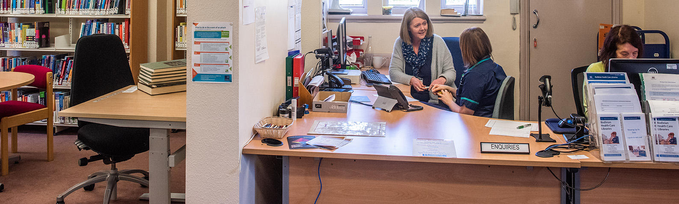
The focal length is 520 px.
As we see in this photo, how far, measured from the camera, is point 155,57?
504 centimetres

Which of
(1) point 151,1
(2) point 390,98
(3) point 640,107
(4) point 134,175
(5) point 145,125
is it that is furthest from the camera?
(1) point 151,1

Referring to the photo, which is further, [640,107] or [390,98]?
[390,98]

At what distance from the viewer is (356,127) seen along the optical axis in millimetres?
2482

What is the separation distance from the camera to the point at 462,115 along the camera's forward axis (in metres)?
2.79

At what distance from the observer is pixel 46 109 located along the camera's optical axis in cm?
399

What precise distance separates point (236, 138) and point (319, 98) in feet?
3.78

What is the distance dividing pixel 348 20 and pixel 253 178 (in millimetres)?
3285

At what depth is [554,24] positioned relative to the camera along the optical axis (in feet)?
16.2

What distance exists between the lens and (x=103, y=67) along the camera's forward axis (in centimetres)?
313

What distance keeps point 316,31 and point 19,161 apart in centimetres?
248

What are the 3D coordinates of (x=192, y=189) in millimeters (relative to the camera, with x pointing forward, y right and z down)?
(2062, -580, 347)

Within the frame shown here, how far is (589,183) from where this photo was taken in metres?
2.04

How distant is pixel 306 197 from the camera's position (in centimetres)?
219

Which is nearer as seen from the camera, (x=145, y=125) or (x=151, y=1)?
(x=145, y=125)

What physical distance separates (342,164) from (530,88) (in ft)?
11.6

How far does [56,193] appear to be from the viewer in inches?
129

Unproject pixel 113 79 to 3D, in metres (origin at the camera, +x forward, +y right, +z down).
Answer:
(3.21, -1.39, -0.14)

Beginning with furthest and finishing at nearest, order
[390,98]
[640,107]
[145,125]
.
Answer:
[390,98] → [145,125] → [640,107]

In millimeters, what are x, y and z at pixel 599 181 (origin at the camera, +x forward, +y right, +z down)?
(2038, 1019, 315)

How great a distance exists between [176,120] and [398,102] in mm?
1226

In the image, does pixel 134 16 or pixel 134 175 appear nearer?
pixel 134 175

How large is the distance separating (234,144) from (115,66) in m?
1.61
